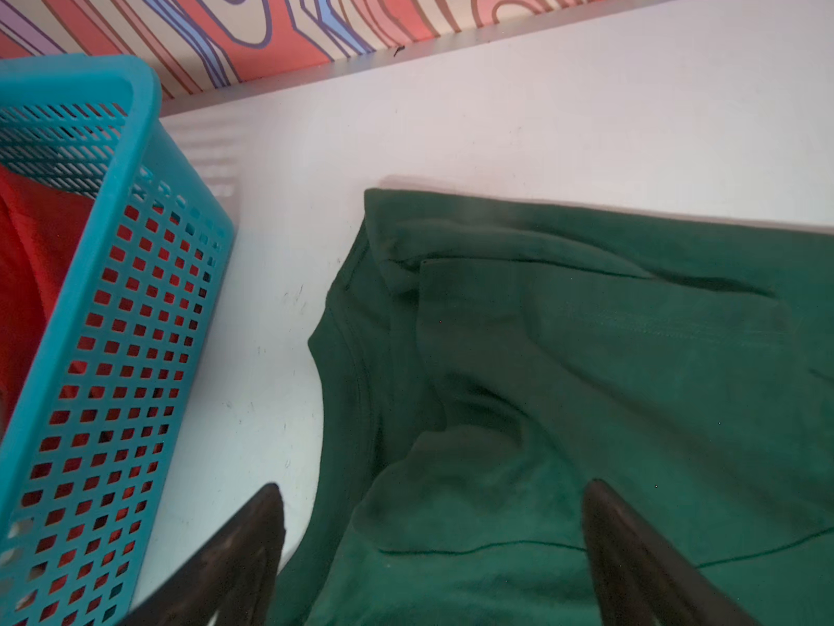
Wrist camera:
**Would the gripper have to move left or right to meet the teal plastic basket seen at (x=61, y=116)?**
To center on the teal plastic basket seen at (x=61, y=116), the arm must translate left.

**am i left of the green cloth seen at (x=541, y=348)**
Yes.

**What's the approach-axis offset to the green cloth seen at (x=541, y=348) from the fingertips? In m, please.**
The forward offset of the green cloth seen at (x=541, y=348) from the gripper's fingertips along the approach axis is 0.099 meters.

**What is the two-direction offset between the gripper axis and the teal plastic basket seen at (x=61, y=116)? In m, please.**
The alignment correction needed for the teal plastic basket seen at (x=61, y=116) in the end effector's frame is 0.222 meters to the left and 0.090 meters up.

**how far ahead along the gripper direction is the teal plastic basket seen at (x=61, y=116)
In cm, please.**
The teal plastic basket seen at (x=61, y=116) lies ahead of the gripper tips, along the gripper axis, by 18.2 centimeters.

